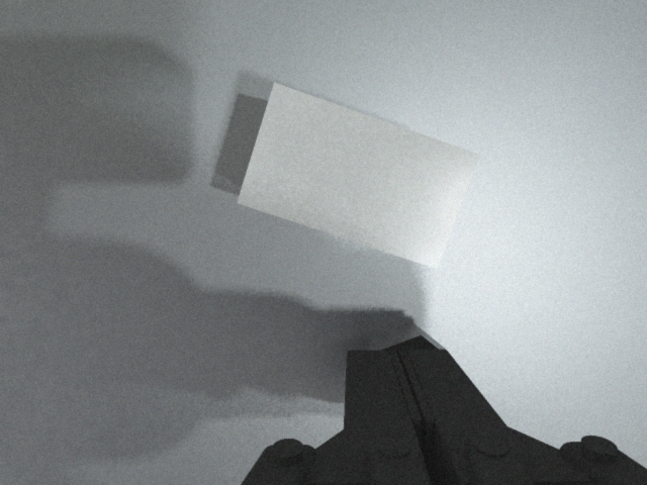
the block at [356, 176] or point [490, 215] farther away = point [490, 215]
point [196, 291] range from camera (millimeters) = 119
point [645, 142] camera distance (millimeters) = 117
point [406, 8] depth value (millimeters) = 111
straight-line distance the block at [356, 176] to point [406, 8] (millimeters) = 49
